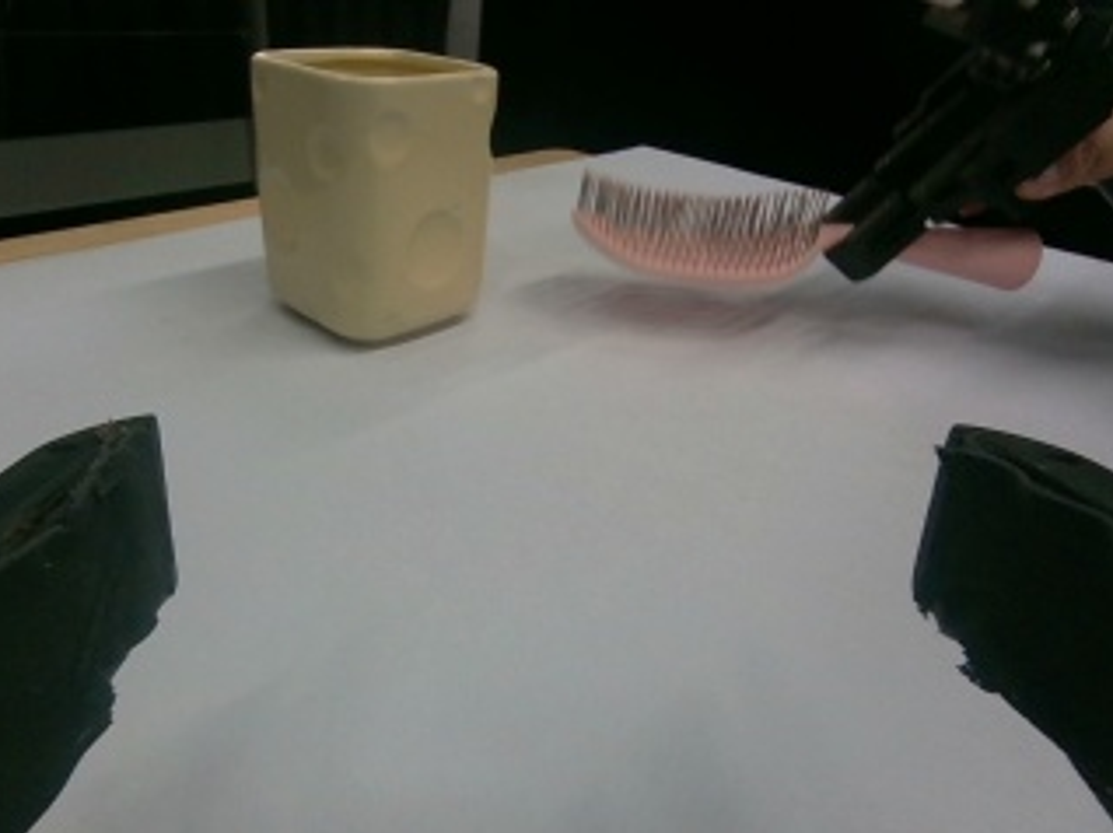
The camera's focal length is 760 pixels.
(1) how wide would u say the cream square cup near 372,113 is
In cm, please. Roughly is fine.
Solution: Somewhere near 10 centimeters.
(2) What's the camera's distance to the cream square cup near 372,113 (cm)? Roughly is fine.
Solution: Roughly 28 centimeters from the viewpoint.
(3) How far away does the pink plastic paddle hairbrush near 691,236 sit from the point where this was shot (cm)? Roughly is fine.
Solution: The depth is 36 centimeters.
